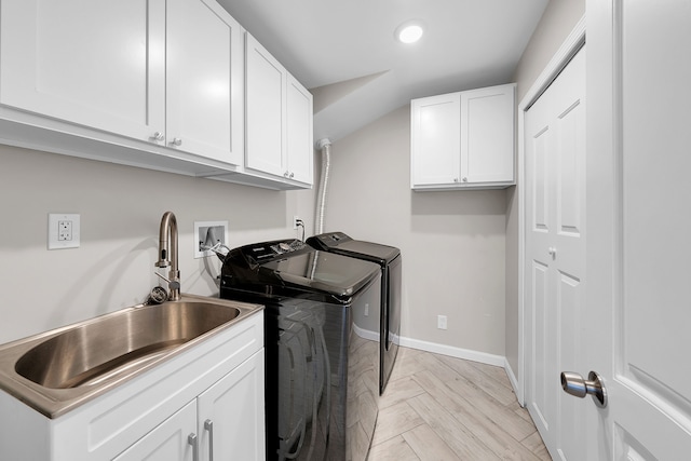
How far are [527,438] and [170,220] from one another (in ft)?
7.70

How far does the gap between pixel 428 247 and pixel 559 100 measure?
5.18 feet

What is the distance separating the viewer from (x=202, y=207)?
5.09ft

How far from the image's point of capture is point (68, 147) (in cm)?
94

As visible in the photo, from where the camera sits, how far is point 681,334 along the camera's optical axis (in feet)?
1.29

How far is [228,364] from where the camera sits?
1019mm

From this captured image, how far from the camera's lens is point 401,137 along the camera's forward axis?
107 inches

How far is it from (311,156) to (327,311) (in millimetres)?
1333

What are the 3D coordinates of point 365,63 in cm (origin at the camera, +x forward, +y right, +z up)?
(204, 15, 130)

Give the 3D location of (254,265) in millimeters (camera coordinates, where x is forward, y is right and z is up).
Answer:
(1411, -489, -185)

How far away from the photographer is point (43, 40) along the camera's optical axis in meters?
0.69

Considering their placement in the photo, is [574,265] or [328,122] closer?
[574,265]

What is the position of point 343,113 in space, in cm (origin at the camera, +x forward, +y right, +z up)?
(249, -2, 110)

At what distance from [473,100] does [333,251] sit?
5.60 ft

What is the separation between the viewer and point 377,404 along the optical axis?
173 centimetres

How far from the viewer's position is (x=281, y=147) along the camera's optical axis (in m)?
1.67

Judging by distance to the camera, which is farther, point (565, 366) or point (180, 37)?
point (565, 366)

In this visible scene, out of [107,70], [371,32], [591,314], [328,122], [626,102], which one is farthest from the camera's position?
[328,122]

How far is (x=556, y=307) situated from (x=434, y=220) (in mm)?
1368

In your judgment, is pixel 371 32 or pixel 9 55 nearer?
pixel 9 55

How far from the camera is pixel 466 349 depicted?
8.30 ft

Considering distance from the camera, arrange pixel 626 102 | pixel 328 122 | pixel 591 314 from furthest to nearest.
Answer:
pixel 328 122, pixel 591 314, pixel 626 102

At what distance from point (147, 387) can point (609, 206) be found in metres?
1.21
